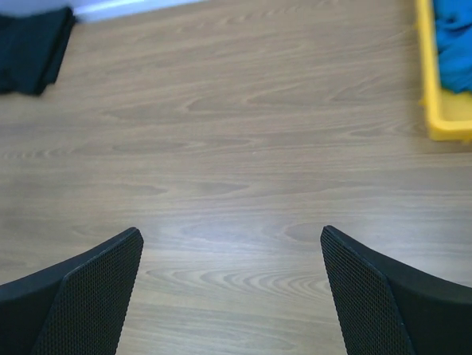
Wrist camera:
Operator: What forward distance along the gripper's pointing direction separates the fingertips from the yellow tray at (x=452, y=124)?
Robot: 20.0 cm
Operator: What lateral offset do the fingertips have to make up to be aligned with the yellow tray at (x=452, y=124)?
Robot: right: 24.2 cm
